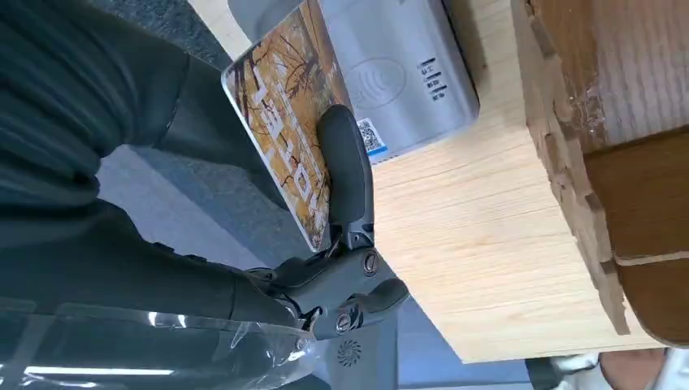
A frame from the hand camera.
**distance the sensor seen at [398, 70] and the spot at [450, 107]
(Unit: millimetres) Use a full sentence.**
The real-world distance between the sensor seen at [398, 70] and the spot at [450, 107] is approximately 35 mm.

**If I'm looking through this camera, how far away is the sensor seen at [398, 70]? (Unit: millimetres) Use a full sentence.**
The camera sees the sensor seen at [398, 70] at a depth of 170 mm.

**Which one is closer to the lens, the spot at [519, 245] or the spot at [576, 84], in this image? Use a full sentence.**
Between the spot at [519, 245] and the spot at [576, 84], the lens is nearest to the spot at [576, 84].

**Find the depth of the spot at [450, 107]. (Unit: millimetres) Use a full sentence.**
The spot at [450, 107] sits 182 mm from the camera.

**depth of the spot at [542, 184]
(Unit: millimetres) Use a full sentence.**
The estimated depth of the spot at [542, 184] from the camera is 258 mm.

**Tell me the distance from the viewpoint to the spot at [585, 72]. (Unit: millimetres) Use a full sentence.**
Seen from the camera, the spot at [585, 72] lies at a depth of 133 mm.

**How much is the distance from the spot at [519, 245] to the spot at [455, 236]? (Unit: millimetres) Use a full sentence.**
The spot at [519, 245] and the spot at [455, 236] sit about 59 mm from each other.

